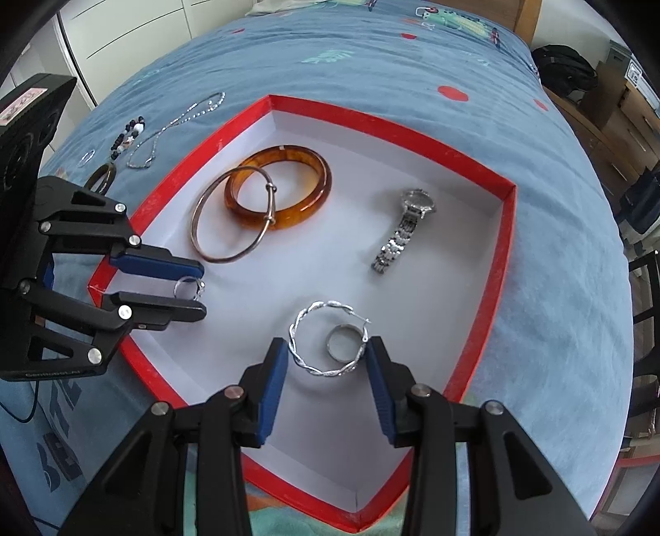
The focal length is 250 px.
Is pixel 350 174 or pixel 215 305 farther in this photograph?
pixel 350 174

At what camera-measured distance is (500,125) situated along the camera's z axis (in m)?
0.206

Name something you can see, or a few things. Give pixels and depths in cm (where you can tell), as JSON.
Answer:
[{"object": "silver watch", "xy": [406, 227], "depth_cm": 14.9}, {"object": "twisted silver hoop", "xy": [325, 339]}, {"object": "thin silver bangle", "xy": [231, 217]}, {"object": "amber bangle", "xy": [280, 188]}, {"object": "silver chain necklace", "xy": [177, 123]}, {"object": "plain ring", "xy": [344, 346]}]

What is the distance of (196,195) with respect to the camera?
165 mm

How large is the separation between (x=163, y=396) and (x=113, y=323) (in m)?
0.041

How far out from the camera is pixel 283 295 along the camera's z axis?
0.138 m

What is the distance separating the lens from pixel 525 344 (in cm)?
11.0

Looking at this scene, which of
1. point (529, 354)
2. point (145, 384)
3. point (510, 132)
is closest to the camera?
point (145, 384)

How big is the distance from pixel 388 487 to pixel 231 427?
72 millimetres

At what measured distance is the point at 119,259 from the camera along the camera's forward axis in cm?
10.5

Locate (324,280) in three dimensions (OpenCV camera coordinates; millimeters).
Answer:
(-1, 1, 141)

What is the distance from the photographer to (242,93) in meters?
0.232

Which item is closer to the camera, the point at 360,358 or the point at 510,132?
the point at 360,358

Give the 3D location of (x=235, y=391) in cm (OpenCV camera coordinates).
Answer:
(-3.1, 3.9, 7.7)

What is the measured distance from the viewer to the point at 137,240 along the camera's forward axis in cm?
11.4

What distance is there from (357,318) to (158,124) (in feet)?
1.084

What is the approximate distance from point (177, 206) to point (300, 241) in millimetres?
97

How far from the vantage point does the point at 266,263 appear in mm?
146
